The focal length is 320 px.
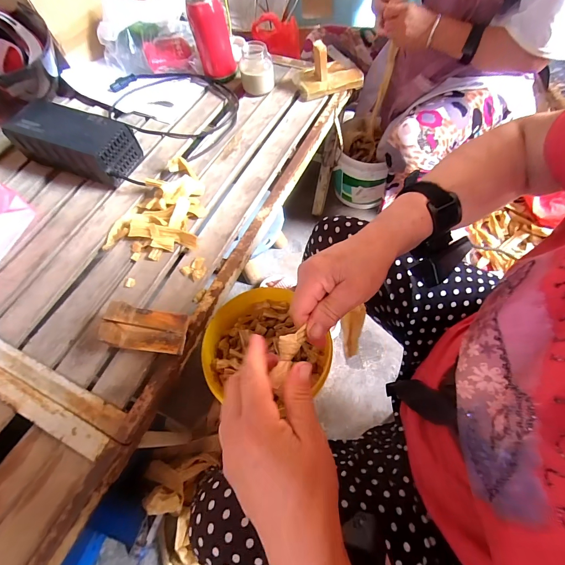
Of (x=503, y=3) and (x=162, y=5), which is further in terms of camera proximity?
(x=162, y=5)

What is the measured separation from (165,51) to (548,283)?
0.88 m

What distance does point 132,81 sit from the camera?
2.552 ft

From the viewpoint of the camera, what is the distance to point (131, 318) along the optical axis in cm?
51.6

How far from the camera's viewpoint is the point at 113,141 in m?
0.62

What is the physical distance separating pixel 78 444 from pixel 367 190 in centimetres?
92.8

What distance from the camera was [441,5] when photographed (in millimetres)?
670

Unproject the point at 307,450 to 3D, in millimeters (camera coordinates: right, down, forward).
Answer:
(17, 107, 210)

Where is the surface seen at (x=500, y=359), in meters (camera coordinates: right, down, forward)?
(0.164, 0.057, 0.232)

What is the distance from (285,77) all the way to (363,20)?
667 mm

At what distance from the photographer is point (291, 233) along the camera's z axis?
104.0 cm

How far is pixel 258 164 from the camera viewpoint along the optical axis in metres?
0.65

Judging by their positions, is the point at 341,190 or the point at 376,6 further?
the point at 341,190

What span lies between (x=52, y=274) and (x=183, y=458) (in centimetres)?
48.9

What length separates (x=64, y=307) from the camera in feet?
1.84

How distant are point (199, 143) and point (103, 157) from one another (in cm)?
19.4

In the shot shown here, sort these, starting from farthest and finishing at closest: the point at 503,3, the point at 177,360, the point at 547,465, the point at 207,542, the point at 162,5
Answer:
the point at 162,5
the point at 503,3
the point at 177,360
the point at 207,542
the point at 547,465

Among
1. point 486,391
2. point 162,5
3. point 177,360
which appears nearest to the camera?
point 486,391

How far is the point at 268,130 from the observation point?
70.3cm

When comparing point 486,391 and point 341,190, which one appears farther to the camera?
point 341,190

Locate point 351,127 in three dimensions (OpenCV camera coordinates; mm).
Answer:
(227, -505, 1001)

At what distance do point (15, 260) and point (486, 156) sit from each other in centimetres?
75.8

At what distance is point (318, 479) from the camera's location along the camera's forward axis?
20.1 centimetres
